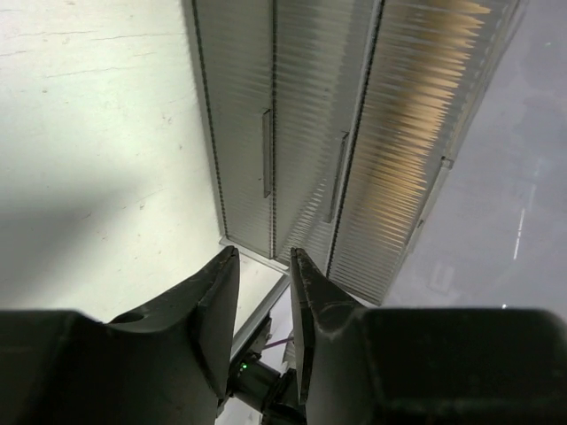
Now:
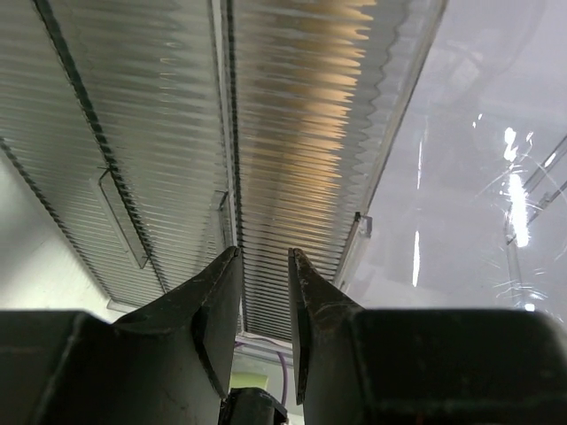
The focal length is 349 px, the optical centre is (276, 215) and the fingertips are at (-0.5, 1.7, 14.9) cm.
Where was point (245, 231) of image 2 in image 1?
[352, 175]
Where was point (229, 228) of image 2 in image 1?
[342, 163]
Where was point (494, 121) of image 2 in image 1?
out of view
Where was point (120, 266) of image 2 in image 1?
[245, 197]
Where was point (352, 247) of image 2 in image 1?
[434, 185]
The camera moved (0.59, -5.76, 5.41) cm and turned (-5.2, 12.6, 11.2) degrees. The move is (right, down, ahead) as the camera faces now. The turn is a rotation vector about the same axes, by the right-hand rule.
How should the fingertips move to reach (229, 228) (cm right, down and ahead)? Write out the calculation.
In image 1: (342, 163)
Lens distortion: small
Without the rotation = (342, 163) rotated by (5.2, -12.6, -11.2) degrees = (251, 127)
Parallax in y = 127 - 228 = -101 px
Pixels from centre = 127 - 215 = -88 px
Depth = (focal length * move down - pixels from centre * move ahead) / parallax = (349 * (-5.76) - (-88) * 5.41) / (-101) = (-2010.24 - (-476.08)) / (-101) = -1534.16 / (-101) = 15.2 cm
Right of the camera = (x - centre x) * depth / focal length = (229 - 276) * 15.2 / 349 = -2.0 cm
Down from the camera = (y - centre y) * depth / focal length = (228 - 215) * 15.2 / 349 = 0.6 cm
From the fingertips = (right, down, depth) - fingertips = (-2.0, 0.6, 15.2) - (-0.5, 1.7, 14.9) = (-1.5, -1.1, 0.3) cm
Between the fingers? maybe
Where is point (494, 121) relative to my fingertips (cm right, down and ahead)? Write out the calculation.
In image 1: out of view, so can't triangulate
Depth by eye ≈ 27.2 cm
Right of the camera ≈ 17.2 cm
Down from the camera ≈ -7.4 cm
From the fingertips = (right, down, depth) - fingertips = (17.2, -7.4, 27.2) - (-0.5, 1.7, 14.9) = (17.7, -9.1, 12.3) cm
Between the fingers? no
